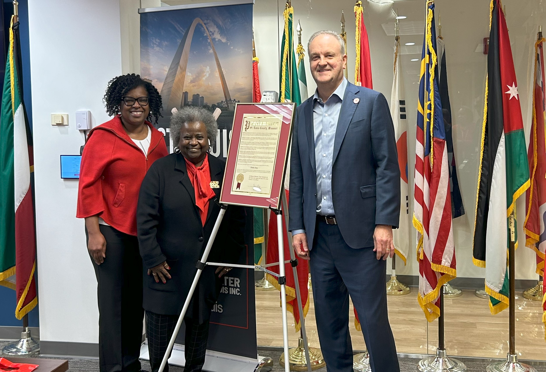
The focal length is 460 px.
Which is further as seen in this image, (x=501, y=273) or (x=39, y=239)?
(x=39, y=239)

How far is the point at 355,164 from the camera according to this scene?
1.98 meters

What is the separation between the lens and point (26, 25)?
333 cm

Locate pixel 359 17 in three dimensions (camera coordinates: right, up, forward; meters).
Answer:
(0.51, 1.00, 2.70)

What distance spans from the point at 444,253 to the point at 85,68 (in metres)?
2.48

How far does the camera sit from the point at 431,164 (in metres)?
2.63

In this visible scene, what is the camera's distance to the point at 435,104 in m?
2.60

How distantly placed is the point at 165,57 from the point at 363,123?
1507 millimetres

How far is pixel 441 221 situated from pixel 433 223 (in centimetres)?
4

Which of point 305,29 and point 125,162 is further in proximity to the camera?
point 305,29

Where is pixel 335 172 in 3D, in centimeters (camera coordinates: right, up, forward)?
(28, 6, 201)

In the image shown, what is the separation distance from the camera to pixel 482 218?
260 centimetres

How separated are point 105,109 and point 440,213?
84.6 inches

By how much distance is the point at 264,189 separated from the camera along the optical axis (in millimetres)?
2160

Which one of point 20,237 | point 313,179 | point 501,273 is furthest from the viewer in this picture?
point 20,237

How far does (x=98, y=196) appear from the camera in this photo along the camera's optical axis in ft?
7.91

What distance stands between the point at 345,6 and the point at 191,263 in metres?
1.84

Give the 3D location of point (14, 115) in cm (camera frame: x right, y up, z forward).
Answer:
(-172, 47, 303)

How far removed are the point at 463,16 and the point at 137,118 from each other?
201cm

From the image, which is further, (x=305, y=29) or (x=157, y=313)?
(x=305, y=29)

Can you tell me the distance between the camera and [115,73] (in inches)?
114

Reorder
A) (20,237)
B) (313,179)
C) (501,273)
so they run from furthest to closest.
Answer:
(20,237) → (501,273) → (313,179)

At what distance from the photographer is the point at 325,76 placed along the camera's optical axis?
2.01m
